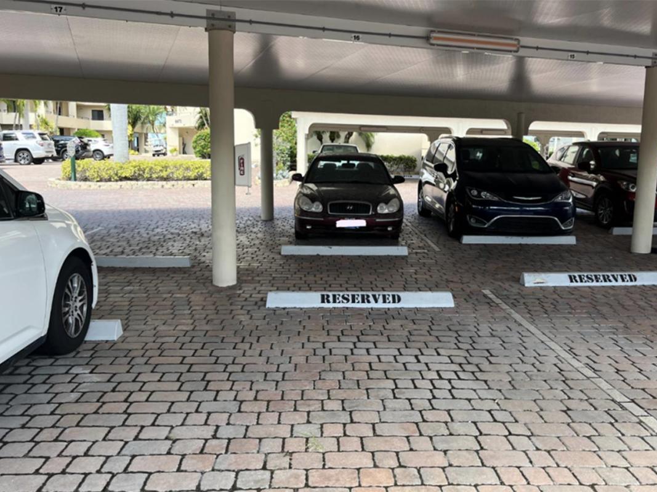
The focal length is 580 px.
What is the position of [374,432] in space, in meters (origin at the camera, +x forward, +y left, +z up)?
(3.42, -0.27, -1.11)

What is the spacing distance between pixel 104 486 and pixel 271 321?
280cm

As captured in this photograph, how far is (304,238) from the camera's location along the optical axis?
9.87 meters

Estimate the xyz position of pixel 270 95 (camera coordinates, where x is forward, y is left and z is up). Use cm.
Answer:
(1231, 124, 321)

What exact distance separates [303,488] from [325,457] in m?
0.30

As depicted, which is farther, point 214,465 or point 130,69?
point 130,69

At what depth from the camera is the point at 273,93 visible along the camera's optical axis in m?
12.3

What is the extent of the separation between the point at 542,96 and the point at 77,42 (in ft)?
32.3

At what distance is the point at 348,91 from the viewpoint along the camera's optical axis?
12.6m

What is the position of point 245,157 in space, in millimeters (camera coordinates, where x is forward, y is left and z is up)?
(7023, 996, 1068)

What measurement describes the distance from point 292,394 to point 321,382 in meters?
0.28

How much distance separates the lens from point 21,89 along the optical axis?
11.0 meters

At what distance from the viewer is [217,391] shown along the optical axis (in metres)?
4.01

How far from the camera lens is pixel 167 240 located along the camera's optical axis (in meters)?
10.2

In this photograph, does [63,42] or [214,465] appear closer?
[214,465]

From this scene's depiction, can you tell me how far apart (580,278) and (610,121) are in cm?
998

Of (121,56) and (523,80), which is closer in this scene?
(121,56)

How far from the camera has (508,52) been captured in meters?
7.39

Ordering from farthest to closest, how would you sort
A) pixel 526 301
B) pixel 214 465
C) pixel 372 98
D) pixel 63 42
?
pixel 372 98 > pixel 63 42 > pixel 526 301 > pixel 214 465

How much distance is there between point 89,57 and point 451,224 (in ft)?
21.7

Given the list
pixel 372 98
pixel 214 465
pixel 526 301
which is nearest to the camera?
pixel 214 465

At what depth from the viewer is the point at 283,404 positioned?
381 cm

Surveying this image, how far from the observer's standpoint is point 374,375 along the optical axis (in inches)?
169
